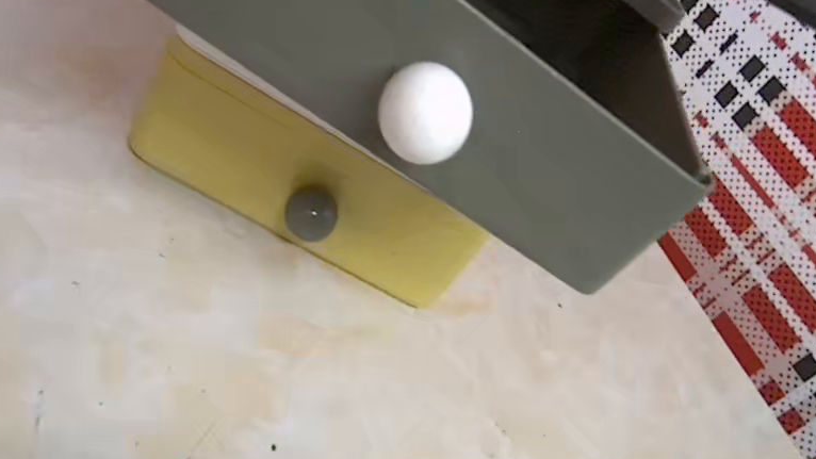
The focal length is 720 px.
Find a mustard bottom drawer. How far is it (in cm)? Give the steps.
Location: (221, 136)
Opposite edges: (150, 92), (453, 280)
Size in the image = √((453 − 150)² + (280 − 92)²) = 357 px
Physical size ≈ 19.3 cm
Distance = focal length × physical size / size in the image = 720 × 19.3 / 357 = 38.9 cm
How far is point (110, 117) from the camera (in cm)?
39.6
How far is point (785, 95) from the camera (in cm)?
71.6
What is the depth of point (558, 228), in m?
0.25
